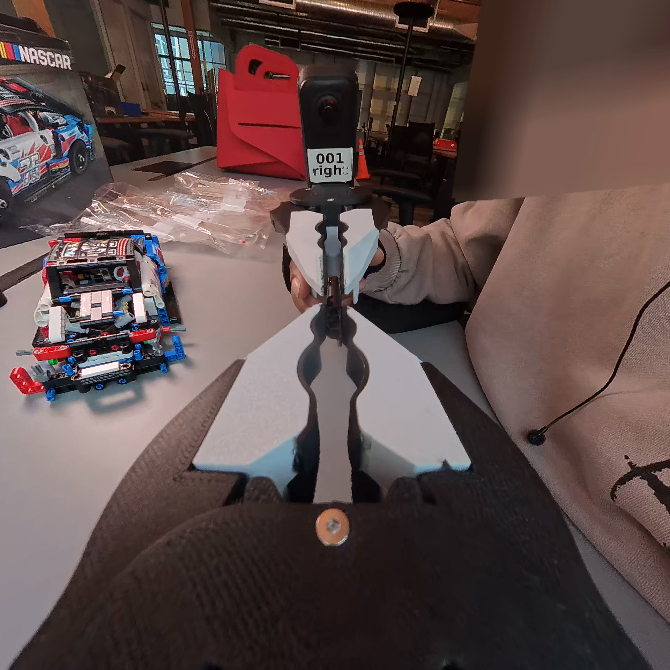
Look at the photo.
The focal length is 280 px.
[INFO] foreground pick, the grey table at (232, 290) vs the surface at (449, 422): The surface at (449, 422).
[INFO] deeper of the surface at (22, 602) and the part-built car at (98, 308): The part-built car at (98, 308).
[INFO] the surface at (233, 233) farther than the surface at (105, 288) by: 218 millimetres.
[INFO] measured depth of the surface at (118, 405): 234 millimetres.
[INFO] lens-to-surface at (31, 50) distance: 404 millimetres.
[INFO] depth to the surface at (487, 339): 305 millimetres.
